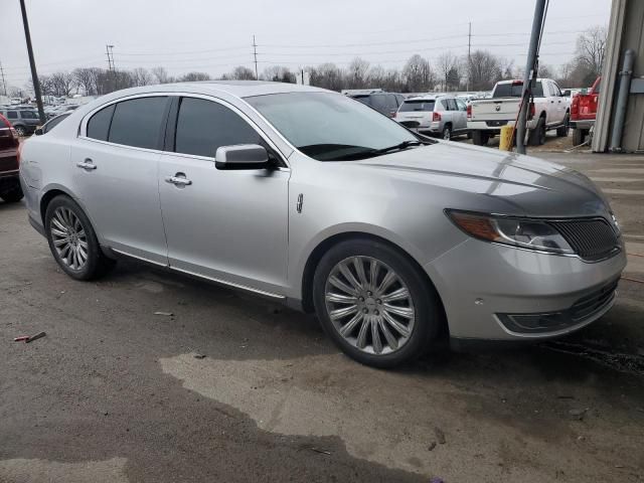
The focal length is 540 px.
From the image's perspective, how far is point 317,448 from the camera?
2613 mm

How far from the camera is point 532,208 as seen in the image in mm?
2812

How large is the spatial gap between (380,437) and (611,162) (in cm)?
996

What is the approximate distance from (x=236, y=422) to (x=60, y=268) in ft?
11.2

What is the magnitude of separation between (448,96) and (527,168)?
1664 cm

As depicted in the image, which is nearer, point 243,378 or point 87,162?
point 243,378

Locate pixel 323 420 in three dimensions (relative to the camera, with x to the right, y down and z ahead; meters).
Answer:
(0.01, 0.93, 2.83)

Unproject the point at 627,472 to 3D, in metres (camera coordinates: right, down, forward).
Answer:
(1.33, 1.00, 2.36)

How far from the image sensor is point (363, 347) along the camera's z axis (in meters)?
3.29

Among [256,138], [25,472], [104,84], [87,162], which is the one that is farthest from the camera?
[104,84]

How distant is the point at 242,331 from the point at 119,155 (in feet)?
5.69

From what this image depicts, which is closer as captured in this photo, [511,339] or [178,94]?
[511,339]

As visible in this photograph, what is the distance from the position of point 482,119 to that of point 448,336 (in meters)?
13.4

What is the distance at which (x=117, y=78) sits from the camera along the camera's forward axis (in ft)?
227

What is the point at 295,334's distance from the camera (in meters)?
3.82

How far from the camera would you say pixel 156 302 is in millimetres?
4508

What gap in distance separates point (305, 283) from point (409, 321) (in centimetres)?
72

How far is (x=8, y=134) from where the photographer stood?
8.99m

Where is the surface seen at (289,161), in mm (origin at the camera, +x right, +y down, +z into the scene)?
(-204, -499, 3393)

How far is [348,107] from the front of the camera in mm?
4379

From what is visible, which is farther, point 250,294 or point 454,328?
point 250,294

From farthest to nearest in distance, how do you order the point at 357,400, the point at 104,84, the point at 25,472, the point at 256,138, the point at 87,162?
the point at 104,84
the point at 87,162
the point at 256,138
the point at 357,400
the point at 25,472

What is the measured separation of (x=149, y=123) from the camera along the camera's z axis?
425 cm
